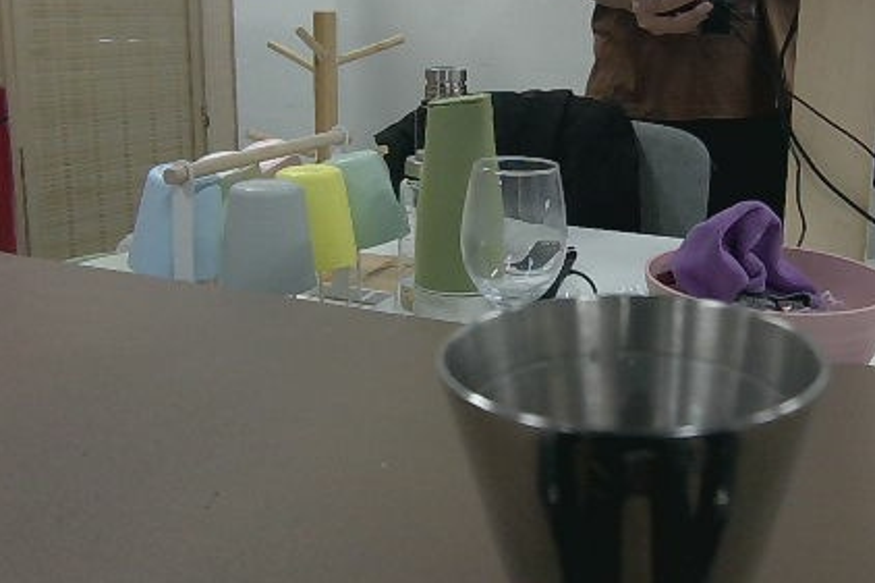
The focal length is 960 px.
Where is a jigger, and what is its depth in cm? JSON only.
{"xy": [652, 536], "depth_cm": 19.5}
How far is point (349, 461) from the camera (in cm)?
43.7
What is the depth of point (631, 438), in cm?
18.8
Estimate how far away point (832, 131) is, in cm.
109.1
